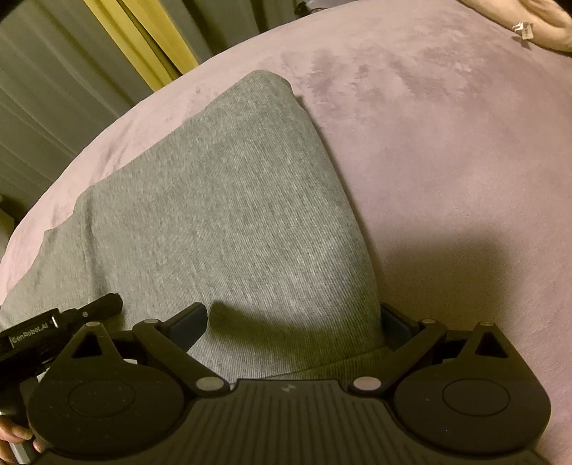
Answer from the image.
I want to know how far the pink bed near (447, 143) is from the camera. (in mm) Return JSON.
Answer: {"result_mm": 167}
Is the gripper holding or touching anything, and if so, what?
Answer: It seems to be touching a grey cloth
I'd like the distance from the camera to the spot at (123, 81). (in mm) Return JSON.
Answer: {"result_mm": 826}
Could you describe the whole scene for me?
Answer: A piece of grey fabric is spread over a soft pink surface, with the black gripper's two jaws at the bottom of the view. Olive and yellow fabric hangs at the upper left, and a beige item lies in the upper right corner. At the lower left, part of a hand can be seen by a black device with white lettering.
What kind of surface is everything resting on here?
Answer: A soft pink fabric surface, like a bed
